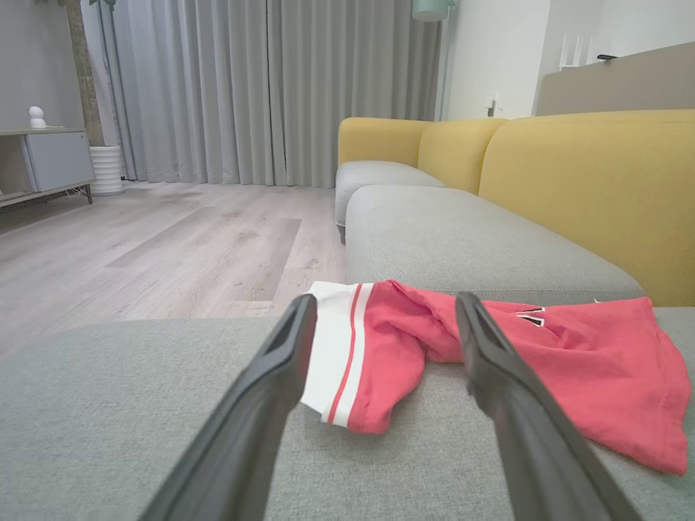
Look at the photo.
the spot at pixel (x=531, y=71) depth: 1.70 m
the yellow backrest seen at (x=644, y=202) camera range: 0.69 m
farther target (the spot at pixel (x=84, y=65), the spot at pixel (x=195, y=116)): the spot at pixel (x=195, y=116)
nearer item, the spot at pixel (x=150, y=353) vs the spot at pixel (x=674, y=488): the spot at pixel (x=674, y=488)
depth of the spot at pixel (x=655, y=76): 1.01 m
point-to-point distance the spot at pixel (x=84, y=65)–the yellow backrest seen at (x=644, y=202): 3.43 m
